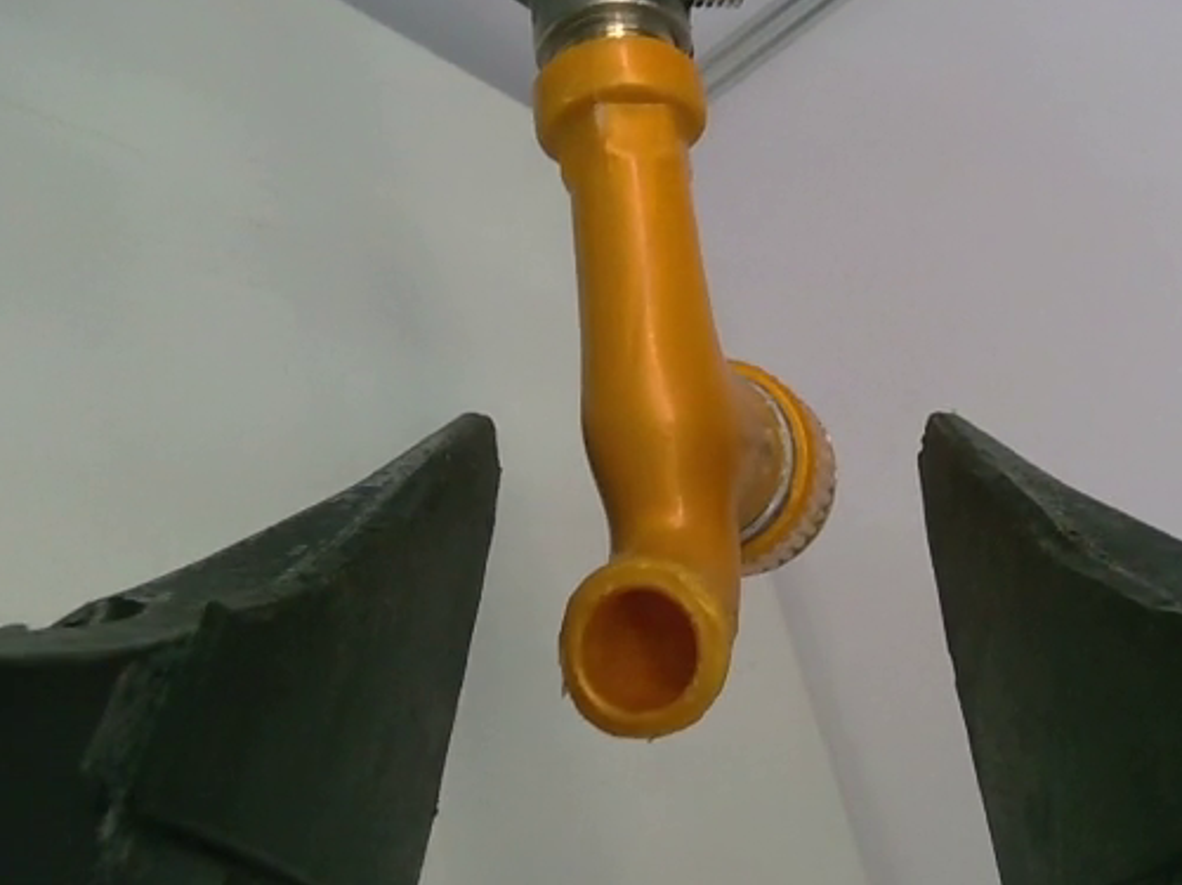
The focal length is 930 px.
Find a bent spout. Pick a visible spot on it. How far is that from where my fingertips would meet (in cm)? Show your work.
Where the fingertips would meet: pixel (708, 432), depth: about 14.9 cm
Bent spout: pixel (708, 459), depth: about 12.3 cm
Ahead = object depth - fingertip depth = 12.3 - 14.9 = -2.6 cm
Right of the fingertips: about 0.0 cm
Down from the fingertips: about 0.1 cm
Straight-line distance = sqrt(ahead^2 + right^2 + down^2) = sqrt((-2.6)^2 + 0.0^2 + 0.1^2) = 2.6 cm
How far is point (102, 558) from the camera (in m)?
0.368
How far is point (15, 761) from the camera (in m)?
0.050
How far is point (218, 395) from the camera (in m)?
0.446
